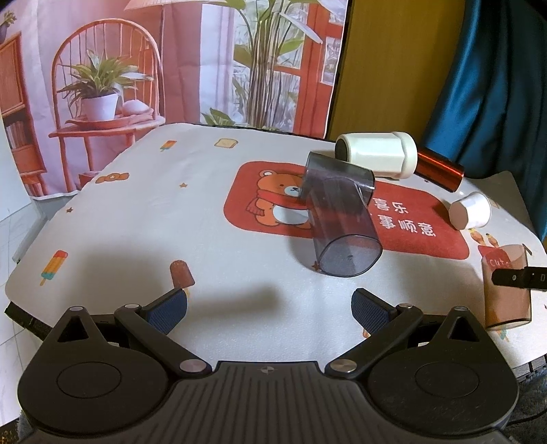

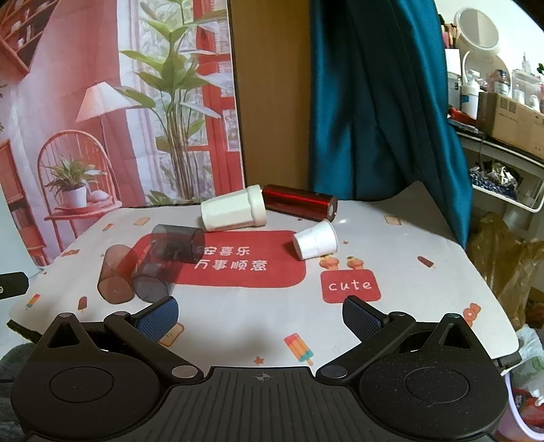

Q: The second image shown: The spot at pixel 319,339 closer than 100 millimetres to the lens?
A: No
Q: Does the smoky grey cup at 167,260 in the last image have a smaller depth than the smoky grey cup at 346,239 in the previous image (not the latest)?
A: No
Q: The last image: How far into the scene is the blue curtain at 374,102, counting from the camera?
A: 444 millimetres
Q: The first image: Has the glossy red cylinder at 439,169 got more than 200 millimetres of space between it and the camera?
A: Yes
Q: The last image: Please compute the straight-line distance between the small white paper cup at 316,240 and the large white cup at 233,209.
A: 188 millimetres
